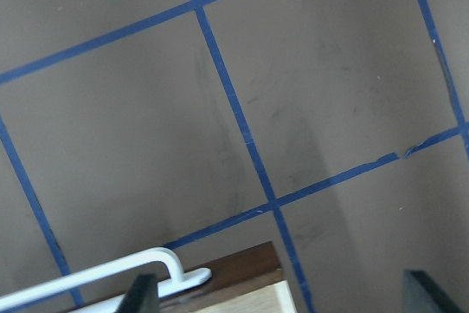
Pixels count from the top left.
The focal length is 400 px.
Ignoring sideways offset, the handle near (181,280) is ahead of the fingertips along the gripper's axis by 14.1 cm.
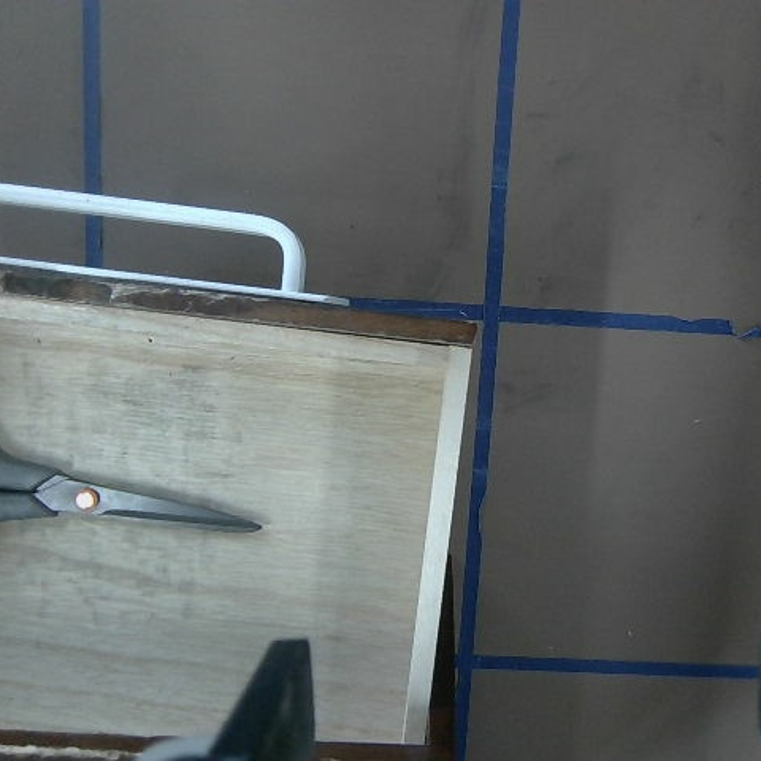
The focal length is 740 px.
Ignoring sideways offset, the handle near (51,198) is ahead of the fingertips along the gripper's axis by 15.1 cm.
